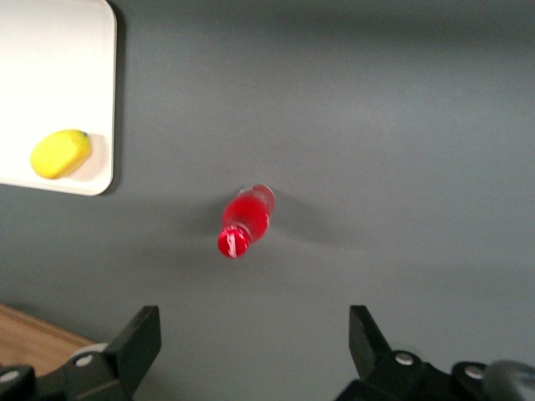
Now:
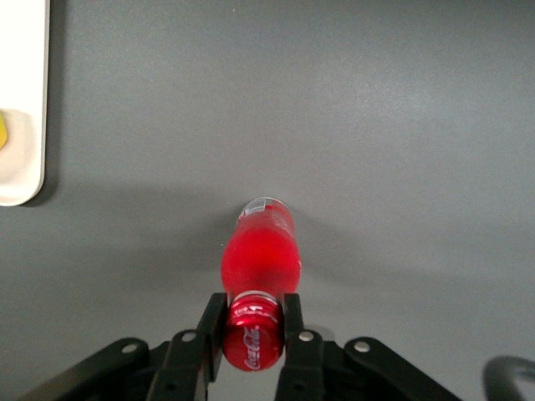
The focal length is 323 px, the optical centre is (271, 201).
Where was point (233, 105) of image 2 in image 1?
[231, 123]
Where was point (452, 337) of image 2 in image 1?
[395, 280]
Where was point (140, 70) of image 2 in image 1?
[171, 104]
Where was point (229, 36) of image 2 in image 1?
[227, 79]
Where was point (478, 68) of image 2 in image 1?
[396, 90]
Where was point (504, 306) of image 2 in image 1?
[431, 256]
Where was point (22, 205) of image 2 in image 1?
[99, 194]
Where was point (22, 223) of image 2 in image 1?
[98, 206]
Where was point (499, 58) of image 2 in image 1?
[410, 82]
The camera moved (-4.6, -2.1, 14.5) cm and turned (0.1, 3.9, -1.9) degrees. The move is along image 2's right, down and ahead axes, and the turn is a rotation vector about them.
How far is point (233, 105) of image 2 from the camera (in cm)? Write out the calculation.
Same point in image 1: (231, 123)
Lens distortion: small
Corrected for the turn = (231, 123) rotated by (-0.1, -3.9, 1.9) degrees = (211, 121)
Shift in x = 211 - 233 = -22 px
Pixels from centre = 211 - 271 = -60 px
Depth = (focal length · move right - pixels from centre · move ahead) / shift = (323 · (-4.6) - (-60) · 14.5) / (-22) = (-1485.8 - (-870)) / (-22) = -615.8 / (-22) = 28.0 cm
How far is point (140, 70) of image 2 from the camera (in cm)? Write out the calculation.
Same point in image 1: (171, 104)
Lens distortion: small
Corrected for the turn = (171, 104) rotated by (-0.1, -3.9, 1.9) degrees = (150, 99)
Shift in y = 99 - 70 = 29 px
Pixels from centre = 99 - 201 = -102 px
Depth = (focal length · move down - pixels from centre · move ahead) / shift = (323 · (-2.1) - (-102) · 14.5) / 29 = (-678.3 - (-1479)) / 29 = 800.7 / 29 = 27.6 cm
